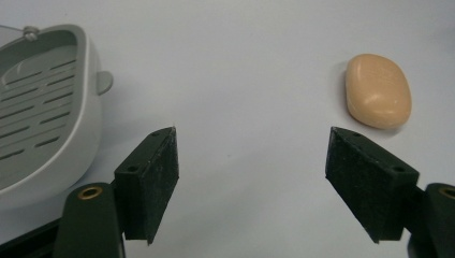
To grasp the soap @ (378, 90), the gripper must open about 0.058 meters.
The distance separating the soap @ (378, 90) and the dish @ (45, 101) is roughly 0.256 meters.
The range from the camera to the soap @ (378, 90) is 0.205 meters.
